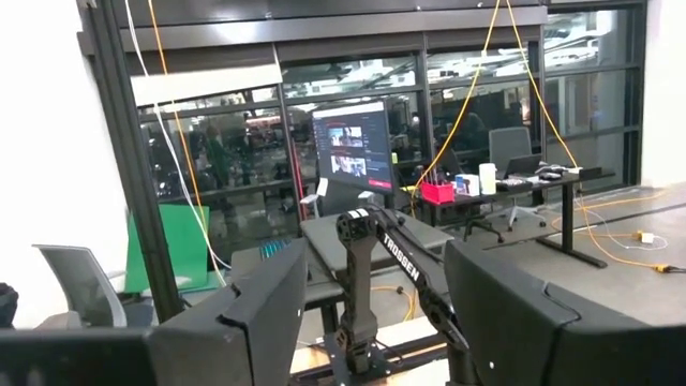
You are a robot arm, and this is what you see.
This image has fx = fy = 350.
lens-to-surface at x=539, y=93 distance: 4.26m
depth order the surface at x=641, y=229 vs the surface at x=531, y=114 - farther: the surface at x=531, y=114
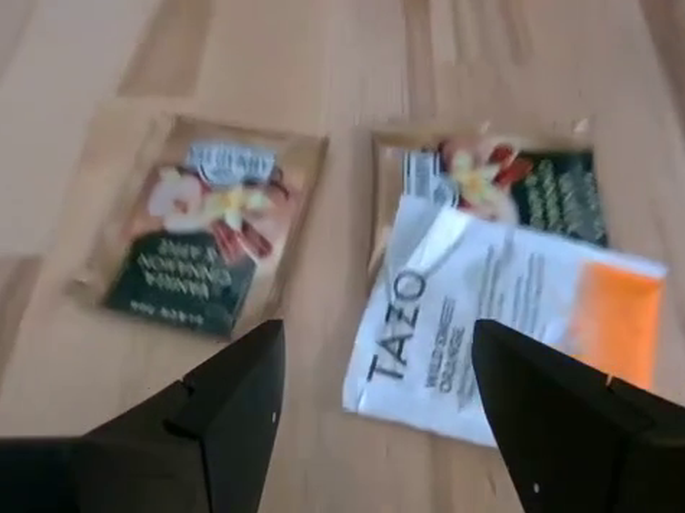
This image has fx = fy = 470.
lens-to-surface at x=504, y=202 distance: 0.15m
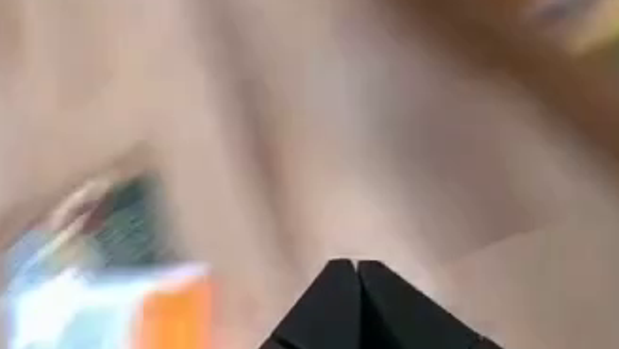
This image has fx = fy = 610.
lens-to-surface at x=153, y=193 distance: 0.23m
